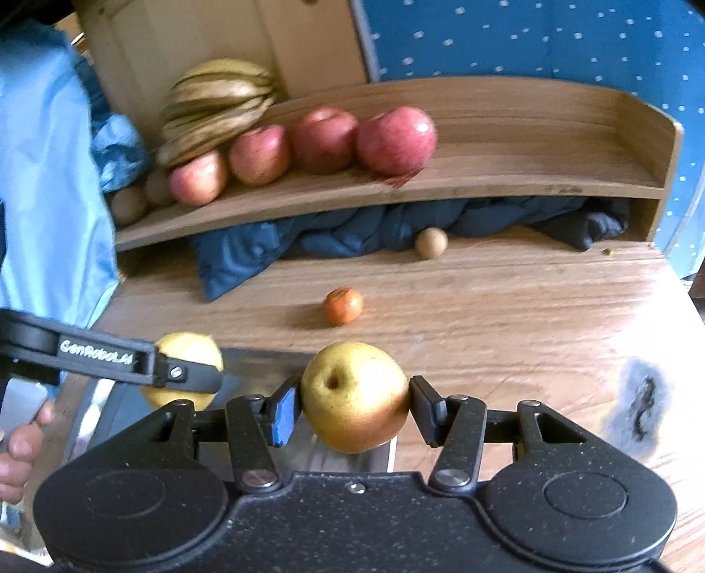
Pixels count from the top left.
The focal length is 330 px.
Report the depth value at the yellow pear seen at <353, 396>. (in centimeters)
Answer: approx. 12.0 cm
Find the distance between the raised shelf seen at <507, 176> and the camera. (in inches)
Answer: approx. 9.6 in
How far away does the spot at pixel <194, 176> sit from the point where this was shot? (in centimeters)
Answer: approx. 28.8 cm
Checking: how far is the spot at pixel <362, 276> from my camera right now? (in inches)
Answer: approx. 11.7 in
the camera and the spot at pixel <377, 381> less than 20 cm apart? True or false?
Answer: true
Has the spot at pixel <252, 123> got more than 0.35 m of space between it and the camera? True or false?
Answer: false
